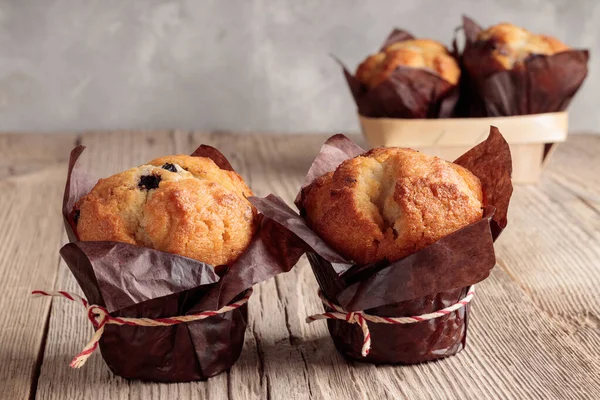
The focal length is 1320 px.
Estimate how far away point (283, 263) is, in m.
0.553
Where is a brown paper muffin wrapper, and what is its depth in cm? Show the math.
Pixel: (406, 273)
Endpoints: (328, 321), (510, 195)
Size in pixels = sqrt((510 - 328)**2 + (321 - 195)**2) = 221 px
Actual size ~ 9.3 cm
Depth = focal length * actual size / size in pixels = 1320 * 9.3 / 221 = 55.5 cm
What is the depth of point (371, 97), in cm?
85.8
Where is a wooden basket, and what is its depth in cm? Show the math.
Pixel: (473, 132)
Endpoints: (363, 130), (563, 140)
Size in pixels = sqrt((563 - 363)**2 + (140 - 130)**2) = 200 px
Actual size ~ 13.0 cm
Depth = focal length * actual size / size in pixels = 1320 * 13.0 / 200 = 85.8 cm
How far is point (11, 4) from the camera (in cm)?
100.6
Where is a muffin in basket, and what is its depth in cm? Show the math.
Pixel: (406, 79)
Endpoints: (348, 86), (460, 73)
Size in pixels = sqrt((460 - 348)**2 + (86 - 73)**2) = 113 px
Actual size ~ 7.3 cm
Depth = focal length * actual size / size in pixels = 1320 * 7.3 / 113 = 85.3 cm
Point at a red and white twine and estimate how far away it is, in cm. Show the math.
Pixel: (105, 319)
Endpoints: (31, 293), (247, 301)
Size in pixels = sqrt((247 - 31)**2 + (301 - 293)**2) = 216 px
Actual size ~ 8.9 cm
Depth = focal length * actual size / size in pixels = 1320 * 8.9 / 216 = 54.4 cm
